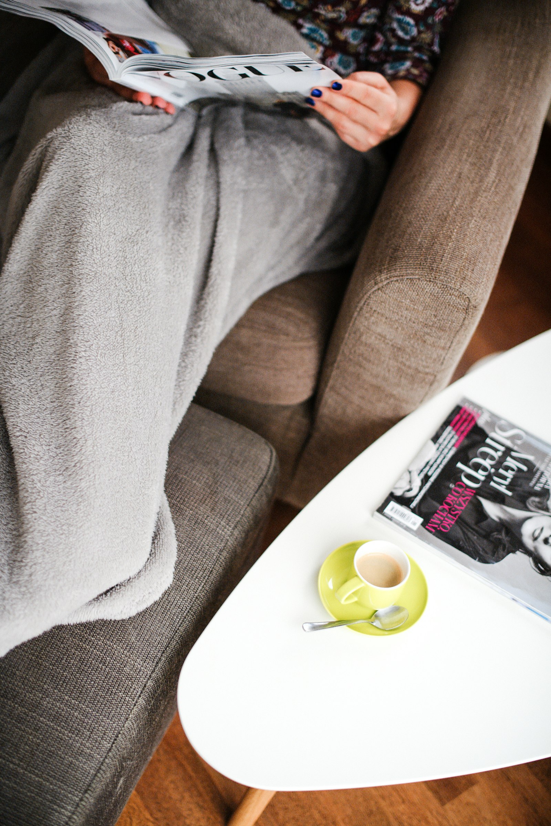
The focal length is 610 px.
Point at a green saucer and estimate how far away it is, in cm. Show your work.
Pixel: (356, 611)
Edge pixels: (318, 576), (424, 608)
Span in the image = √((424 − 318)² + (608 − 576)²) = 111 px
True span ≈ 12.2 cm
Distance from the camera = focal length × true span ÷ span in the image = 610 × 12.2 ÷ 111 = 67.0 cm
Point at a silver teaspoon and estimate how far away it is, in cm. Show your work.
Pixel: (376, 620)
Edge pixels: (302, 627), (409, 614)
Span in the image = √((409 − 302)² + (627 − 614)²) = 108 px
True span ≈ 11.5 cm
Distance from the camera = focal length × true span ÷ span in the image = 610 × 11.5 ÷ 108 = 65.0 cm
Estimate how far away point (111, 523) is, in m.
0.66
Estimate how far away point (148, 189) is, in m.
0.79
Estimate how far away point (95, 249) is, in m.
0.71
